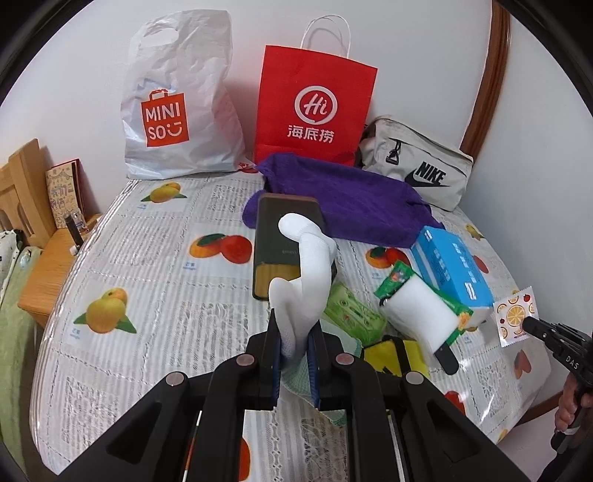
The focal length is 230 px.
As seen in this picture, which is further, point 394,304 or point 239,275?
point 239,275

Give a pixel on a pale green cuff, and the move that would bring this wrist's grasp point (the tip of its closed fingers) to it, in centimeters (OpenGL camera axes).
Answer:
(297, 379), offset (0.3, -3.6, 1.1)

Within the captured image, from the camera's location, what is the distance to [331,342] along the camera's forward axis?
0.294 ft

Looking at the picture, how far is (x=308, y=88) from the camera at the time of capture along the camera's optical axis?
0.350 metres

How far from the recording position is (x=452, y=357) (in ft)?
0.662

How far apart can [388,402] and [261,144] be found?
48.8 centimetres

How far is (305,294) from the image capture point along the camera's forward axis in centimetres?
11.1

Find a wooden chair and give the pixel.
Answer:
[30,193]

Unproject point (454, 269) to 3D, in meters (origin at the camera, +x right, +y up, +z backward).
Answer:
(0.222, -0.016, -0.255)

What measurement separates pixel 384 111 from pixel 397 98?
0.194 ft

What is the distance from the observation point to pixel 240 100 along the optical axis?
0.440 meters

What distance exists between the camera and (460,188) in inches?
18.99

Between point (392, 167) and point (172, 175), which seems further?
point (392, 167)

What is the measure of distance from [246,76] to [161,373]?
0.581 meters

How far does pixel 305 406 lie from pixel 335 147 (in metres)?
0.469

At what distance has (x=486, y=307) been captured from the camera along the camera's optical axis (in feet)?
0.715

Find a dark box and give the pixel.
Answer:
(282,241)

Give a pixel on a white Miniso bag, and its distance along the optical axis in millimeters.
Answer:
[174, 108], 268 millimeters

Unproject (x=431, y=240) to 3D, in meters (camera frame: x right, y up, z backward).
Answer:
(0.209, 0.026, -0.298)

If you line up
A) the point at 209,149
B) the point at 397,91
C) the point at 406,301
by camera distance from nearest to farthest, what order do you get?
the point at 406,301 < the point at 209,149 < the point at 397,91

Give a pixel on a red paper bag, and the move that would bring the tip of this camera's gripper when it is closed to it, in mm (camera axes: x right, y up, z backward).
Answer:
[315,104], offset (45, 338, -245)

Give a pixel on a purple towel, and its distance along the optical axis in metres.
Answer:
[356, 200], 0.419 metres

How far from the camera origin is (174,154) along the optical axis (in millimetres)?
335
